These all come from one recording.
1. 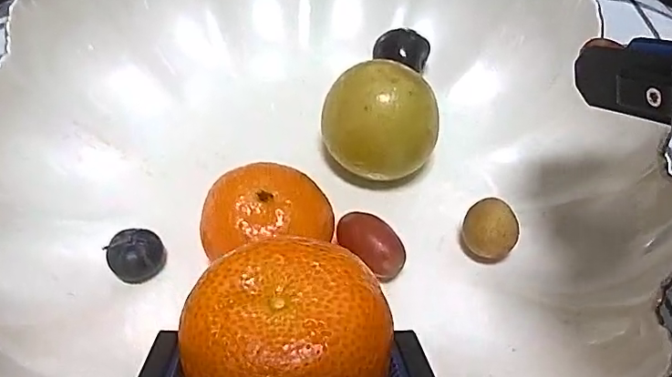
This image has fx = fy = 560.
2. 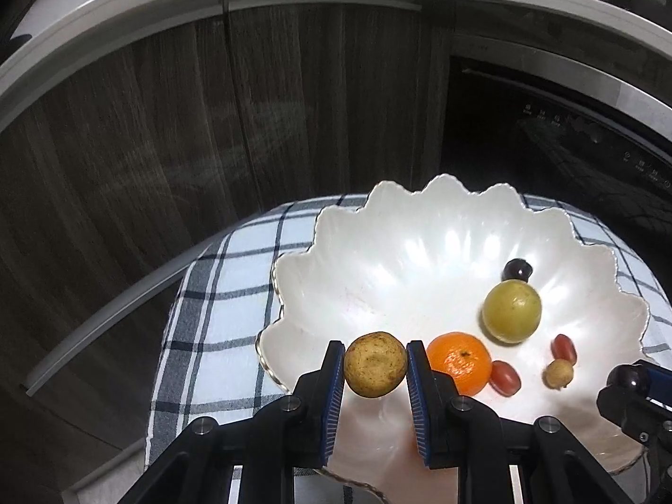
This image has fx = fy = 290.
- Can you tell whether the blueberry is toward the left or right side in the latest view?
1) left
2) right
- 2) right
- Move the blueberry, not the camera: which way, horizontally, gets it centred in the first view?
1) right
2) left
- 1) right
